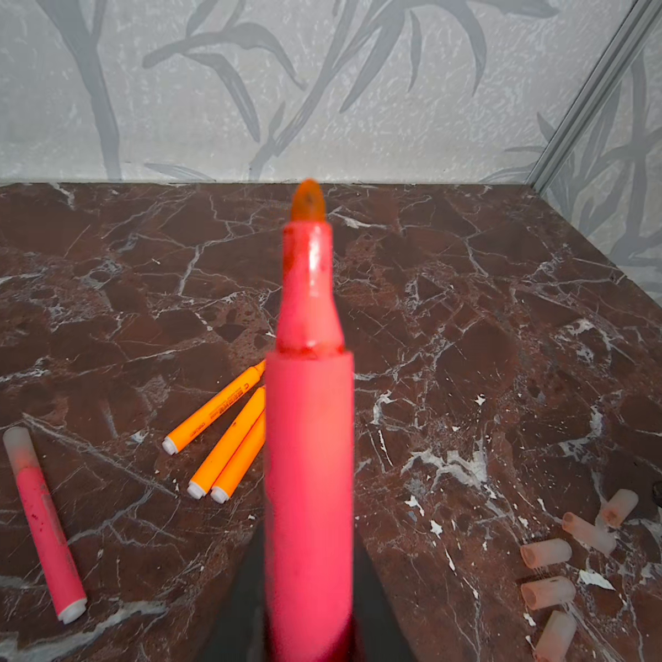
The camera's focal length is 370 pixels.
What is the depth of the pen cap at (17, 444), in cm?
28.4
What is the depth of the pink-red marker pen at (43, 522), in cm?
24.7
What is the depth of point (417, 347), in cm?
42.0
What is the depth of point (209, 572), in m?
0.254
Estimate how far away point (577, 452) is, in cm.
37.1
